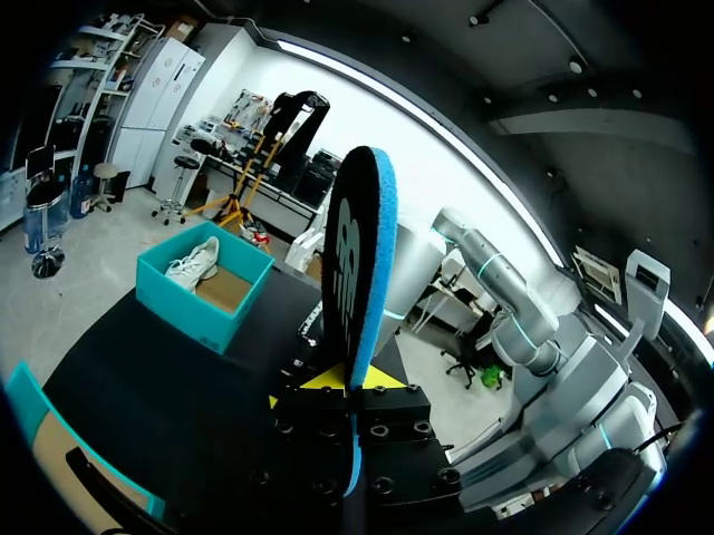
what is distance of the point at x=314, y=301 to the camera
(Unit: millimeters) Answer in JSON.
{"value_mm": 985}
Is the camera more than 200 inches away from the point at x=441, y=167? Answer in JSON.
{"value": false}
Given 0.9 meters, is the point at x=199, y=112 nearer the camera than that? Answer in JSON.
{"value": false}
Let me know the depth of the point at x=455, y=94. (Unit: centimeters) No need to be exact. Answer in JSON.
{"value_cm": 217}
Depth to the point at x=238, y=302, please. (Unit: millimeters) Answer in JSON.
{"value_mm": 693}
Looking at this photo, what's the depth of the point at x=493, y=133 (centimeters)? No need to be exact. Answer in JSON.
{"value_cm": 234}
